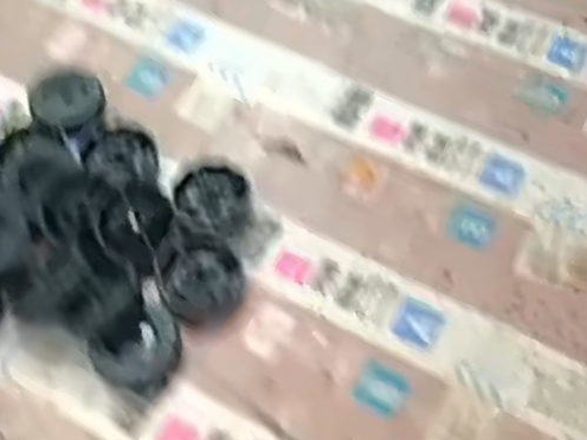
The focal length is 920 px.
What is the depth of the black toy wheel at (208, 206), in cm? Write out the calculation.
Edges: (172, 202), (253, 202)
Actual size ≈ 3.9 cm
Size in the image = 253 − 172 = 81 px
Depth = focal length × actual size ÷ size in the image = 920 × 3.9 ÷ 81 = 44.3 cm
